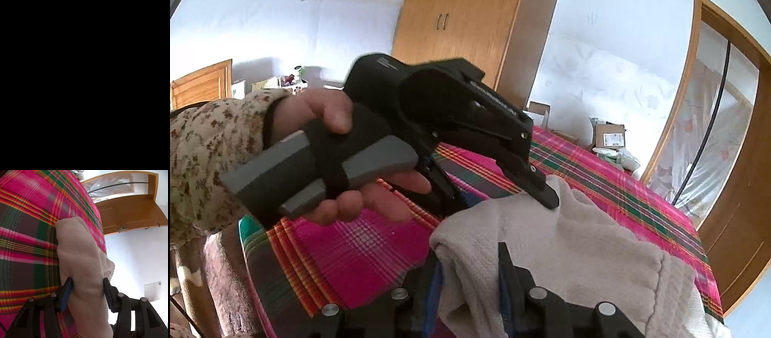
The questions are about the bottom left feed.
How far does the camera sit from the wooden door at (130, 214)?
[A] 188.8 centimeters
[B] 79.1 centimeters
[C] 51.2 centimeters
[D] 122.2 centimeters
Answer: D
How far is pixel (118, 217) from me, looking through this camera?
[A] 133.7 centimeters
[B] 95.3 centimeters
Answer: A
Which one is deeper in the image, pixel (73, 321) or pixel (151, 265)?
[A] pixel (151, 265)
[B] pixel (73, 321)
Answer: A
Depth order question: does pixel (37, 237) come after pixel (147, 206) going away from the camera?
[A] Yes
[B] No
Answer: B
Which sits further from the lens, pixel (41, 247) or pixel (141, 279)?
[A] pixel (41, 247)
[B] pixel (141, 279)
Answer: B
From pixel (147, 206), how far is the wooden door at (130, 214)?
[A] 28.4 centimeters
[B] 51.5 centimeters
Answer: B
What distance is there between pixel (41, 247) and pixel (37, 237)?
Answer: 1.7 centimeters
